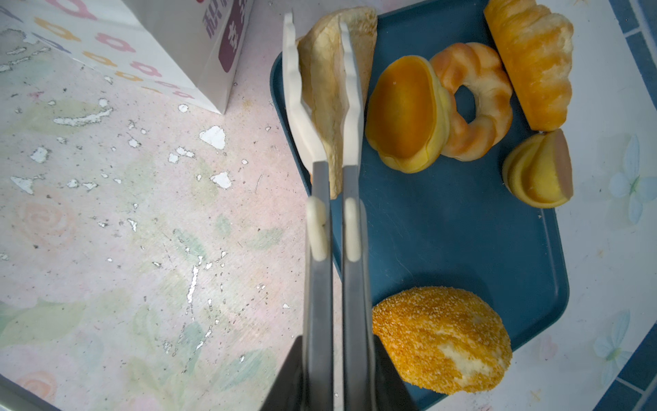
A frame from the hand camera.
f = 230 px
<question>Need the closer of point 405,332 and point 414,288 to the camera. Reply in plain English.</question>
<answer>Point 405,332 is nearer.</answer>
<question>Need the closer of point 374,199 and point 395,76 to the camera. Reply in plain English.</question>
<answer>Point 395,76 is nearer.</answer>
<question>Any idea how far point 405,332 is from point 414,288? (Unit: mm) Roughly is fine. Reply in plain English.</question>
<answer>Close to 53mm.</answer>
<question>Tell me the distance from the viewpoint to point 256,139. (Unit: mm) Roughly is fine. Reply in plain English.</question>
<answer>Approximately 212mm.</answer>
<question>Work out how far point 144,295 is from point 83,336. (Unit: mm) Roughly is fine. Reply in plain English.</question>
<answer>About 56mm, straight-line.</answer>
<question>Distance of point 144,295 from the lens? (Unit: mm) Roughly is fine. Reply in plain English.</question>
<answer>204mm or so.</answer>
